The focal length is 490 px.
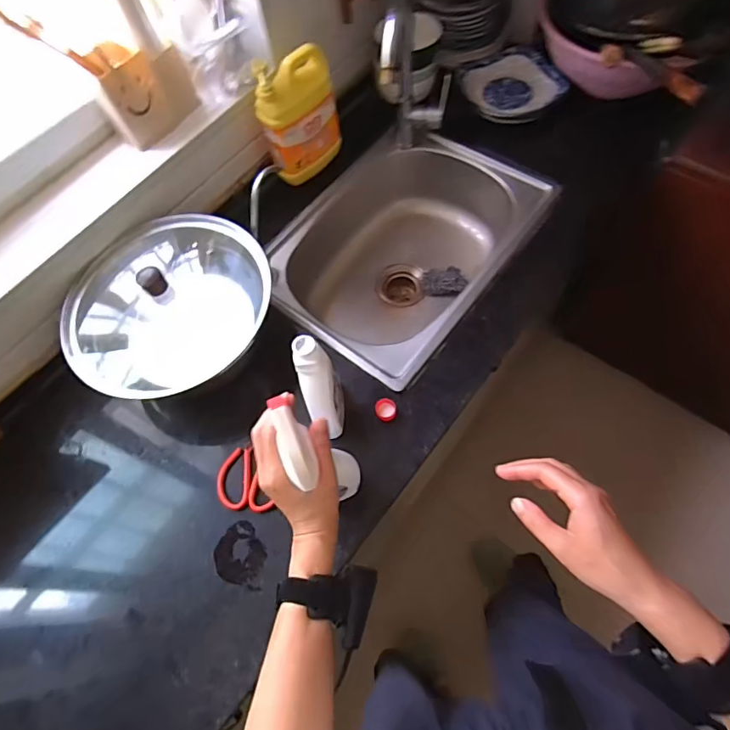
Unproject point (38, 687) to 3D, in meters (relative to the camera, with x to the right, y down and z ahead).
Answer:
(-0.431, 0.425, 0.653)

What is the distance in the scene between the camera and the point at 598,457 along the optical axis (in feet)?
4.78

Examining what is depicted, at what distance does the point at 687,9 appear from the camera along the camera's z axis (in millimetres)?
780

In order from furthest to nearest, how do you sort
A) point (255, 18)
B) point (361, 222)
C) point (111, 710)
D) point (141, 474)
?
point (141, 474) → point (361, 222) → point (255, 18) → point (111, 710)

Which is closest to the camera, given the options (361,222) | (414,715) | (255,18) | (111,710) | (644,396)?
(414,715)

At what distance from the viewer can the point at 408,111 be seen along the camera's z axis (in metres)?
0.92

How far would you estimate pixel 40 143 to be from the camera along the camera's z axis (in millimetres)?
741

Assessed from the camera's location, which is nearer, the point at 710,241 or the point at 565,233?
the point at 710,241

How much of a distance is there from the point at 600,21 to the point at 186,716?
4.140 feet

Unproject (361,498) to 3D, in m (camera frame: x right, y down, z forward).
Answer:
(-0.005, 0.190, 0.705)

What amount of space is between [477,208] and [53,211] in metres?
0.78

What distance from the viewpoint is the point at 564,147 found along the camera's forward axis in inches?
54.63

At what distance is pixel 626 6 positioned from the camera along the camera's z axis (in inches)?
32.58

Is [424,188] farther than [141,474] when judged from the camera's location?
No

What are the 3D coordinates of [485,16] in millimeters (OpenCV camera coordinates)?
(238, -685, 941)

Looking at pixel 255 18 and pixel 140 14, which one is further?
pixel 255 18

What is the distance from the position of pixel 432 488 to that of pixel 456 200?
1019 millimetres

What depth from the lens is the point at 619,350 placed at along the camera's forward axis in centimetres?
141.6

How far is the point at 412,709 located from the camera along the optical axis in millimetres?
497

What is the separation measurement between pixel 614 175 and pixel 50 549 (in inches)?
78.41

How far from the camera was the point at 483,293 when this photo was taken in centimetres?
82.2

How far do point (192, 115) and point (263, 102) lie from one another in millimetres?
136

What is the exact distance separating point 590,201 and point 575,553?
1242mm
